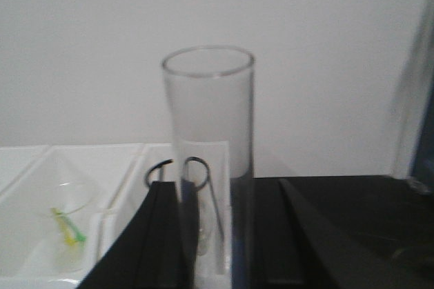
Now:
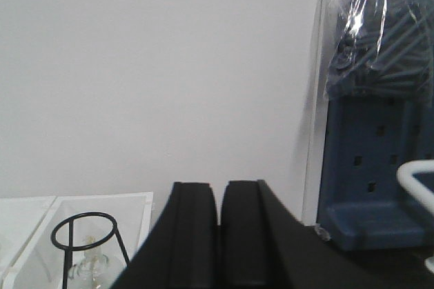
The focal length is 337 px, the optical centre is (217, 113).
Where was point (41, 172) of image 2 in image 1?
[124, 119]
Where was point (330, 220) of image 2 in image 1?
[430, 174]
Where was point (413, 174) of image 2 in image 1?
out of view
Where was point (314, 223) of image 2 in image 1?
[407, 177]
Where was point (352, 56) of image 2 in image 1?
out of view
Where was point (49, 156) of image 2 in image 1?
[131, 103]
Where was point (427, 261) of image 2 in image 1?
out of view
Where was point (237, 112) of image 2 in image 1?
[326, 54]
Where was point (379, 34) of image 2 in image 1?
out of view
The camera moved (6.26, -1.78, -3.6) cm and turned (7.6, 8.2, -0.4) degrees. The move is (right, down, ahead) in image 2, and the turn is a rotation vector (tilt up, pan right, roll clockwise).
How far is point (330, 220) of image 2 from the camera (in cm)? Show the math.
Match in image 1: (430, 174)
Lens distortion: small
Without the rotation = (430, 174) rotated by (-7.6, -8.2, 0.4) degrees = (373, 216)
Shift in x = 373 - 330 = 43 px
Pixels from centre = 373 - 217 = 156 px
Depth = (focal length * move right - pixels from centre * move ahead) / shift = (337 * 6.26 - 156 * (-3.6)) / 43 = (2109.62 - (-561.6)) / 43 = 2671.22 / 43 = 62.1 cm
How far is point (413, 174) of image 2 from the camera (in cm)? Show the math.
Match in image 1: out of view, so can't triangulate
Depth: about 48.7 cm
